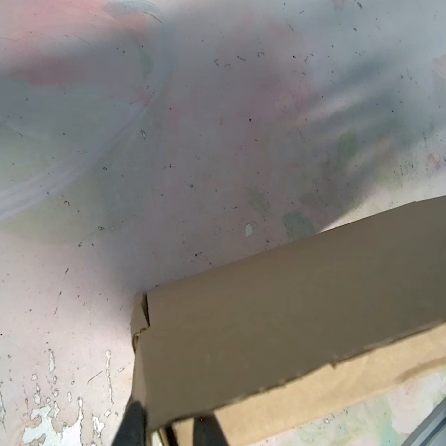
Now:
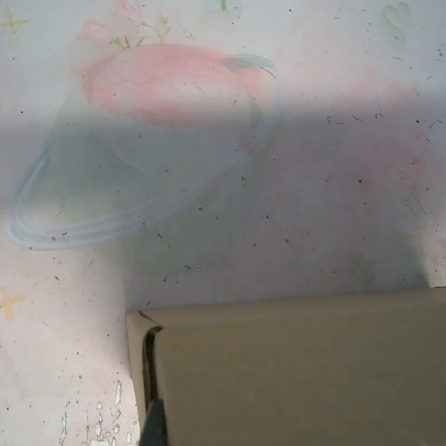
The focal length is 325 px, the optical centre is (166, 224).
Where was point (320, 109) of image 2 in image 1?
[208, 52]
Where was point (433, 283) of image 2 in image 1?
[314, 203]
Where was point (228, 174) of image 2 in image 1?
[128, 128]
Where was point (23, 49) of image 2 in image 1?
out of view
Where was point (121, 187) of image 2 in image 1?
[15, 158]
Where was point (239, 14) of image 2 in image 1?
out of view
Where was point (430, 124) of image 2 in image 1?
[305, 58]
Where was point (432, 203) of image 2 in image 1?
[311, 131]
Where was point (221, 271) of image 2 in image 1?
[134, 225]
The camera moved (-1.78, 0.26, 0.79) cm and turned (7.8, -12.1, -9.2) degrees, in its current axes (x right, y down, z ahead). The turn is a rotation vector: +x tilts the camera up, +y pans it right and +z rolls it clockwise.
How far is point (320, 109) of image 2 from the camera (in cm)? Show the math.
Match in image 1: (208, 52)
Lens distortion: small, but non-square pixels can throw off triangulation
Depth: about 32.0 cm
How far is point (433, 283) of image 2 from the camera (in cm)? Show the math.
Match in image 1: (314, 203)
Lens distortion: small, but non-square pixels can throw off triangulation
Depth: about 31.3 cm
